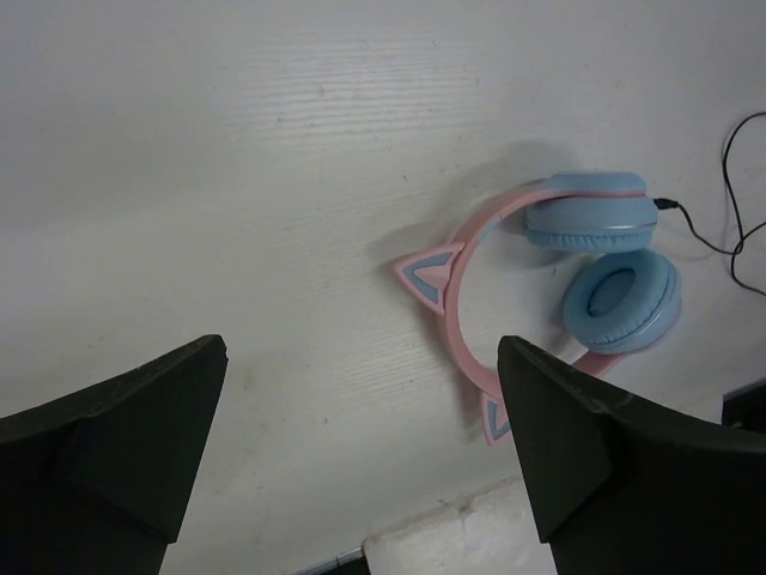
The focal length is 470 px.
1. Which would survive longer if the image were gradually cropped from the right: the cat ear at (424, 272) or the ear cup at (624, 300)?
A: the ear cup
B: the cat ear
B
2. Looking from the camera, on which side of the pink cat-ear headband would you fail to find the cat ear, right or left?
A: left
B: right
B
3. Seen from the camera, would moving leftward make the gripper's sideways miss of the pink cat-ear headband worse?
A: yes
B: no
A
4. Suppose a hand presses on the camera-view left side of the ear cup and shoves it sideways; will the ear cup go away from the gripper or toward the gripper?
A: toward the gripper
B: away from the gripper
B
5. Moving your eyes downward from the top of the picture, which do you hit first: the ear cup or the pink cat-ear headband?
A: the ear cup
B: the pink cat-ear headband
B
